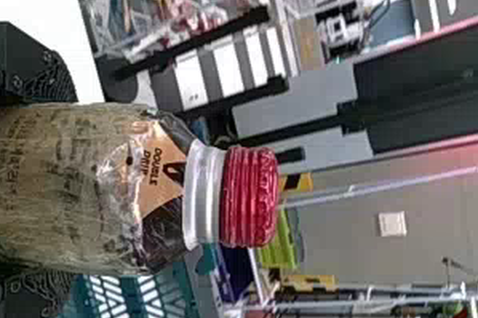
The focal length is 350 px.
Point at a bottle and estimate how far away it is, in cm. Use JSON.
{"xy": [66, 187], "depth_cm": 12.0}
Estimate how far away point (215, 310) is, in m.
0.412
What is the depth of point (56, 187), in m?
0.121
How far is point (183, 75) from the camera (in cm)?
244.6
